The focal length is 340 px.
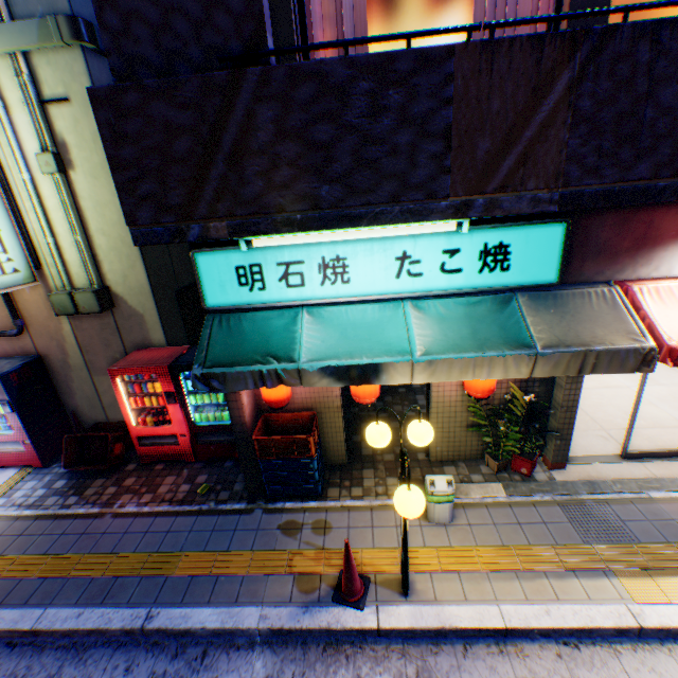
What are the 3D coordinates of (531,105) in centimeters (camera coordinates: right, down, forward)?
(147, -179, 260)

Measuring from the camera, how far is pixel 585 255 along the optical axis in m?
4.03

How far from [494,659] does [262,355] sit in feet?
13.6

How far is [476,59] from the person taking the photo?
2.51 meters

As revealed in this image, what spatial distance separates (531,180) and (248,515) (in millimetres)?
5649

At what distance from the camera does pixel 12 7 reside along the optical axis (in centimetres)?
486

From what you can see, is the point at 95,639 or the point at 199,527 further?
the point at 199,527

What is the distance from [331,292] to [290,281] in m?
0.52

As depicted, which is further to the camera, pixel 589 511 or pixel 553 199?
pixel 589 511

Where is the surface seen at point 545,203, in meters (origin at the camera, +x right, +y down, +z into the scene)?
(1.74, -1.14, 2.87)

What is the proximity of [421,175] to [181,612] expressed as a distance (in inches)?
215

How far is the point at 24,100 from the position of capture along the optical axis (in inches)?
205

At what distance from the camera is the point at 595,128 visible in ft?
8.65

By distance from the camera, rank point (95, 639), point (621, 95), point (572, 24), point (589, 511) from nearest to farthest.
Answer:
point (621, 95) → point (572, 24) → point (95, 639) → point (589, 511)

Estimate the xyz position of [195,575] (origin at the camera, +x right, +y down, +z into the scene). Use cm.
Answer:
(-190, 313, 448)

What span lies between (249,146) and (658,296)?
4.78 meters

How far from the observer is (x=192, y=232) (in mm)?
3078

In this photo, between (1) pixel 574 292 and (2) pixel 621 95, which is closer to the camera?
(2) pixel 621 95

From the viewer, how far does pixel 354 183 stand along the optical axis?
9.36 feet

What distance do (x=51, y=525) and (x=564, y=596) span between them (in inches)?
290

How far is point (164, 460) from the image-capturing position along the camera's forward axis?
22.1 feet

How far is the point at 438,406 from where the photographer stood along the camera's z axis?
223 inches

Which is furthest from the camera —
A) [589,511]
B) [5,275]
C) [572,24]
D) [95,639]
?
[5,275]
